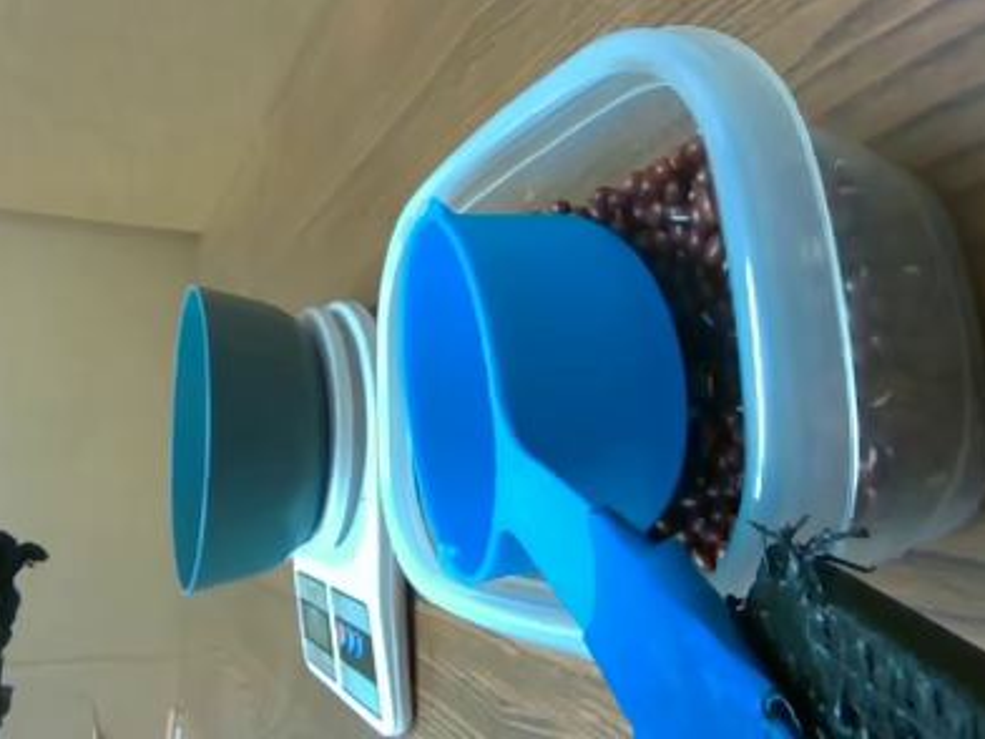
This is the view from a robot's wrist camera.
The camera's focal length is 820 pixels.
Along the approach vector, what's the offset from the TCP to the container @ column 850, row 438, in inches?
About 0.8 inches along the axis.
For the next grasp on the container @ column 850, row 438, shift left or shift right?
Right, I think.
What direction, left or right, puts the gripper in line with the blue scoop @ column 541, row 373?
For the blue scoop @ column 541, row 373, it's right.
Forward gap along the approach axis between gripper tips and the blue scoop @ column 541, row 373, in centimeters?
6.8 centimeters forward.
